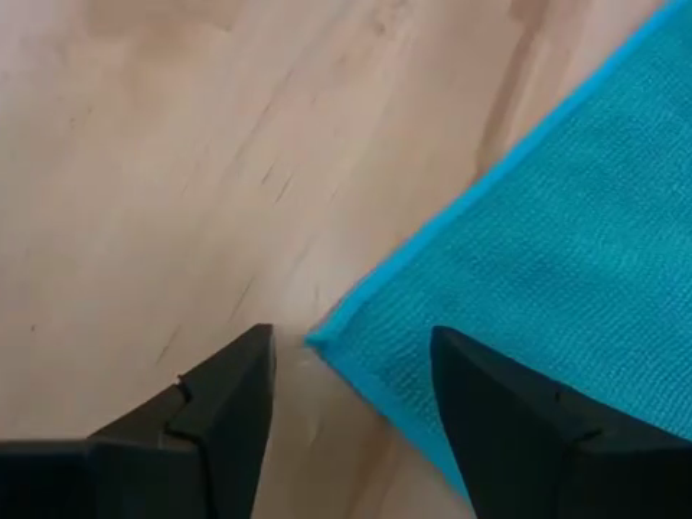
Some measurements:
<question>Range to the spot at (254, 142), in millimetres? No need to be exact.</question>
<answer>94 millimeters</answer>
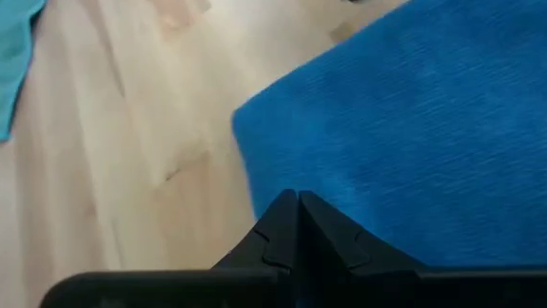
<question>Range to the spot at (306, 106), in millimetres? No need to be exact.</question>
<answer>136 millimeters</answer>
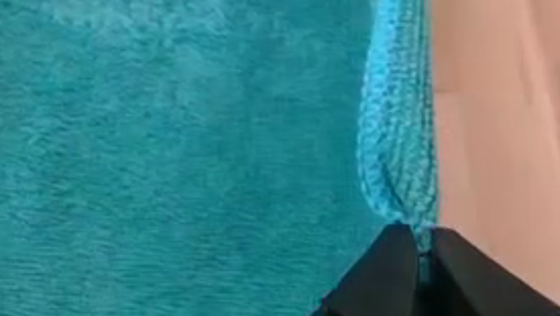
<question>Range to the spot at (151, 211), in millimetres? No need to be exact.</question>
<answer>208 millimeters</answer>
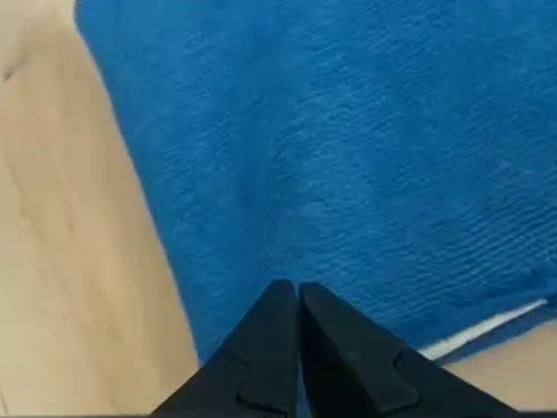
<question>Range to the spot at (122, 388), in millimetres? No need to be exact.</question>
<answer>158 millimeters</answer>
